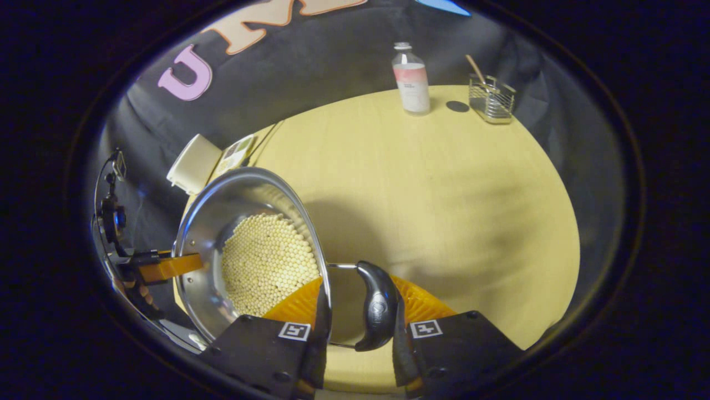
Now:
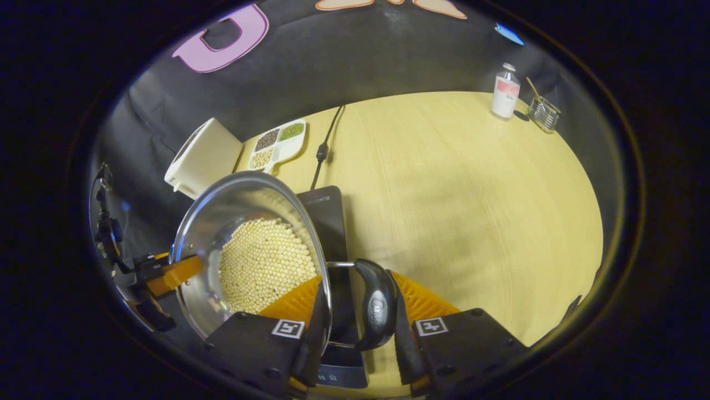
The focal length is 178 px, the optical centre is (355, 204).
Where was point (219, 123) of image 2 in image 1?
[204, 137]
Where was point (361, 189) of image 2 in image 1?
hidden
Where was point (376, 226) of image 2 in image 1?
hidden
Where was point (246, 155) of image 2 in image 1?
[219, 162]
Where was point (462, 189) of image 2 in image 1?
[307, 192]
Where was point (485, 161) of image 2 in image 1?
[346, 166]
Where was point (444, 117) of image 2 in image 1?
[342, 123]
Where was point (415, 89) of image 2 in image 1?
[339, 97]
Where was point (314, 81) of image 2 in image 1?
[257, 105]
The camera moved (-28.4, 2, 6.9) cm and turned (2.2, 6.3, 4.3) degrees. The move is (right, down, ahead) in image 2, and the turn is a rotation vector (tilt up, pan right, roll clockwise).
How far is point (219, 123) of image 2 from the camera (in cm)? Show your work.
In image 1: (204, 137)
Lens distortion: too large to triangulate
Estimated depth ~ 32.8 cm
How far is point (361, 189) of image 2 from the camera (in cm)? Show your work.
In image 1: hidden, so can't triangulate
Estimated depth ~ 27.5 cm
